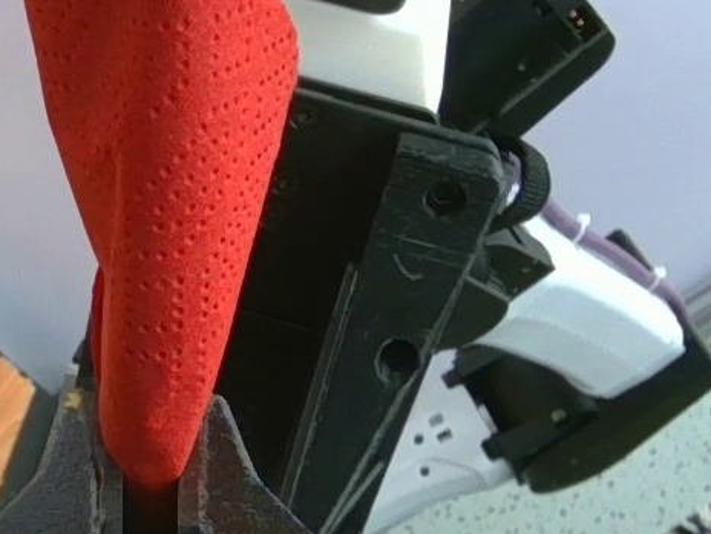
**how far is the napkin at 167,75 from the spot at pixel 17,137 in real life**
about 28.4 in

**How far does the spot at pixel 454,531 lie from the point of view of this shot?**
about 107.0 in

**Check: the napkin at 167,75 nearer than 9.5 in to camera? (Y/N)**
Y

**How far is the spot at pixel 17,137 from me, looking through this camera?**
about 30.6 in

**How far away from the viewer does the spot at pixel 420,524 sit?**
about 106.3 in

